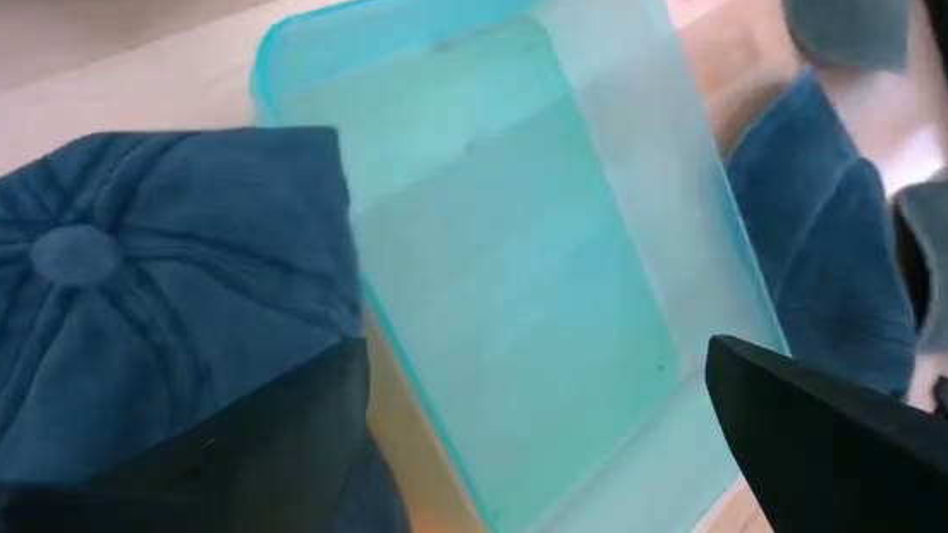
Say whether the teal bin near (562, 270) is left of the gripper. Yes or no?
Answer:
no
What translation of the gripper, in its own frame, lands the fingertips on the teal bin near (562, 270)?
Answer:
3.3 cm to the right / 5.4 cm down / 18.4 cm forward
